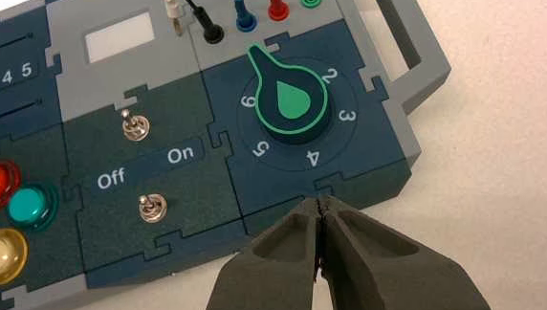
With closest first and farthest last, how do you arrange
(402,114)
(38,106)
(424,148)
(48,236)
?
(402,114), (48,236), (38,106), (424,148)

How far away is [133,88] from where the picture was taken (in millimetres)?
271

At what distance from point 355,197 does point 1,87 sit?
25.4 cm

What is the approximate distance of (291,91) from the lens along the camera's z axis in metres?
0.23

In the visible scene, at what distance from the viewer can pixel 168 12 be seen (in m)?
0.26

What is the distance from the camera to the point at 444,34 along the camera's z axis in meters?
0.33

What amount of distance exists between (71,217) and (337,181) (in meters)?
0.16

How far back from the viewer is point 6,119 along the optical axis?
28.3cm

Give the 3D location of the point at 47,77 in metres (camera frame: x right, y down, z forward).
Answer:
(-0.156, -0.054, 0.286)

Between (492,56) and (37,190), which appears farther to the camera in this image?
(492,56)

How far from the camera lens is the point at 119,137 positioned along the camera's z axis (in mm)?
264

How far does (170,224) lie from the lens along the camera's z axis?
0.24 meters

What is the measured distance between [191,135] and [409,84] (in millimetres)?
136

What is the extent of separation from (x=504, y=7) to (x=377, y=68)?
0.17 m

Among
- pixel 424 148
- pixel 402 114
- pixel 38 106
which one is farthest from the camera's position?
pixel 424 148

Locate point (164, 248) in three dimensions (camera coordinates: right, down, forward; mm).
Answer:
(-62, 54, 240)

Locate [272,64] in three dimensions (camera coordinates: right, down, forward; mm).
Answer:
(-1, -52, 234)

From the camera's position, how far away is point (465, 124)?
31.0cm

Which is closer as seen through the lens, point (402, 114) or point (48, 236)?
point (402, 114)

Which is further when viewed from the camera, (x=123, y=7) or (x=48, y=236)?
(x=123, y=7)

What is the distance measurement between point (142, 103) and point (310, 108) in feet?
0.38

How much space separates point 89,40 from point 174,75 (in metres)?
0.07

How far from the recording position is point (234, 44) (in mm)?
266
